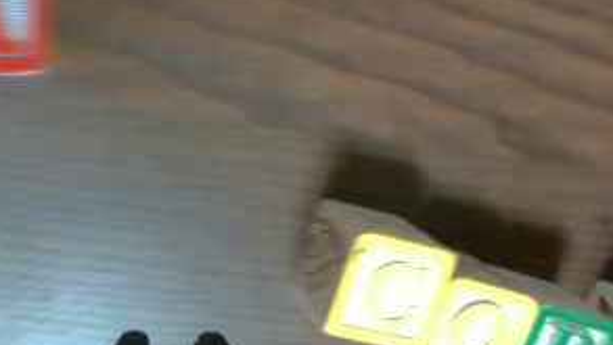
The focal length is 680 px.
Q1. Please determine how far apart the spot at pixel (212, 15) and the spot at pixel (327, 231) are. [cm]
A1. 7.1 cm.

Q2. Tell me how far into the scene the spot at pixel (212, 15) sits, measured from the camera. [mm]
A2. 188 mm.

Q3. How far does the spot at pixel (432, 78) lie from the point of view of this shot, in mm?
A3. 217 mm.

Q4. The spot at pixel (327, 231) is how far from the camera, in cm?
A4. 20.6 cm.

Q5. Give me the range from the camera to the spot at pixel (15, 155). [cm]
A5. 17.9 cm.

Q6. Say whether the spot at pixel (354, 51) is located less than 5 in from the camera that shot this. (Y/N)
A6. N.

